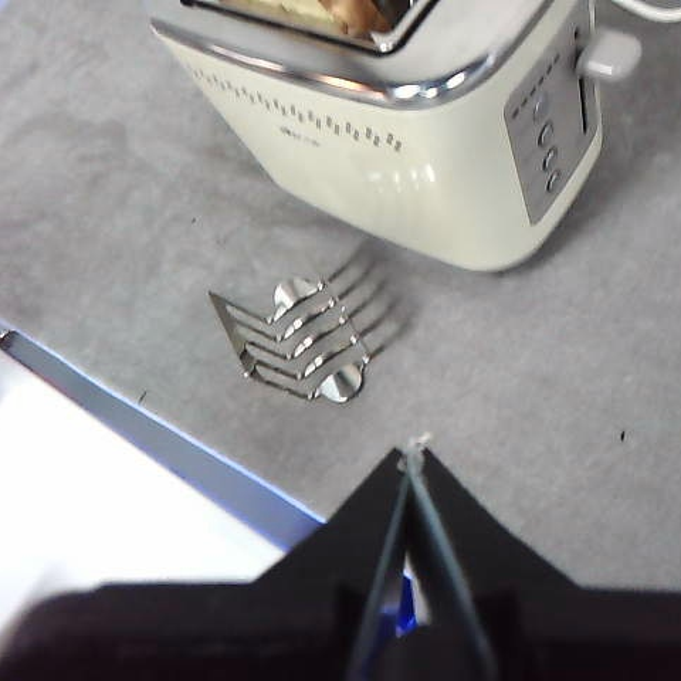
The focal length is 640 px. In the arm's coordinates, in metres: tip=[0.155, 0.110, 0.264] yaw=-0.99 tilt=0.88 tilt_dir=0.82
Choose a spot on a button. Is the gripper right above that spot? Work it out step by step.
Button: pixel (609, 57)
Going straight down, the gripper lands at: (541, 591)
Gap right in the image ~ 0.067 m
Gap up in the image ~ 0.233 m
Image right, in the arm's axes = (cos(yaw), sin(yaw)) = (cos(-0.99), sin(-0.99)) = (0.549, -0.836)
Image up, in the arm's axes = (-sin(yaw), cos(yaw)) = (0.836, 0.549)
Move = gap right * image right + gap up * image up = 0.067 * (0.549, -0.836) + 0.233 * (0.836, 0.549) = (0.232, 0.072) m
New position = tip + move = (0.155, 0.110) + (0.232, 0.072) = (0.387, 0.182) m
Distance to move = sqrt(0.232**2 + 0.072**2) = 0.243 m
Lined up (within 0.02 m)? 0.243 >= 0.02, so no
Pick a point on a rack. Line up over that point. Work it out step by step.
Rack: pixel (301, 341)
Going straight down, the gripper lands at: (541, 591)
Gap right in the image ~ -0.159 m
Gap up in the image ~ 0.173 m
Image right, in the arm's axes = (cos(yaw), sin(yaw)) = (cos(-0.99), sin(-0.99)) = (0.549, -0.836)
Image up, in the arm's axes = (-sin(yaw), cos(yaw)) = (0.836, 0.549)
Move = gap right * image right + gap up * image up = -0.159 * (0.549, -0.836) + 0.173 * (0.836, 0.549) = (0.057, 0.228) m
New position = tip + move = (0.155, 0.110) + (0.057, 0.228) = (0.212, 0.338) m
Distance to move = sqrt(0.057**2 + 0.228**2) = 0.235 m
Lined up to begin with (within 0.02 m)? 0.235 >= 0.02, so no
